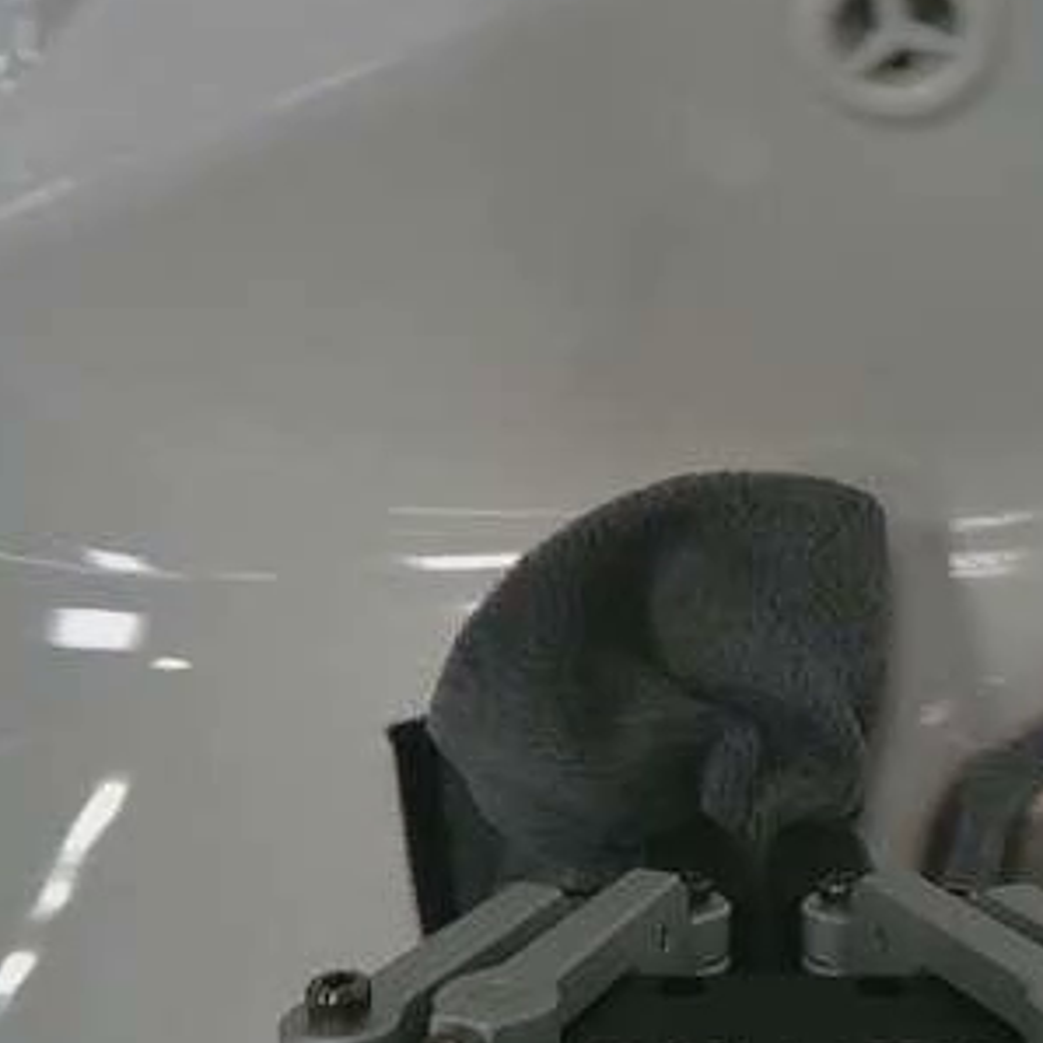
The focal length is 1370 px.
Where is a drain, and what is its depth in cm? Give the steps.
Pixel: (894, 15)
Opposite edges: (799, 26), (992, 26)
Apparent size = 992 - 799 = 193 px
Real size: about 2.9 cm
Depth = focal length * real size / apparent size = 1370 * 2.9 / 193 = 20.6 cm
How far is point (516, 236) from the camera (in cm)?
24.5
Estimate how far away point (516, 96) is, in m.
0.23
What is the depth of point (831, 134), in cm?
21.8
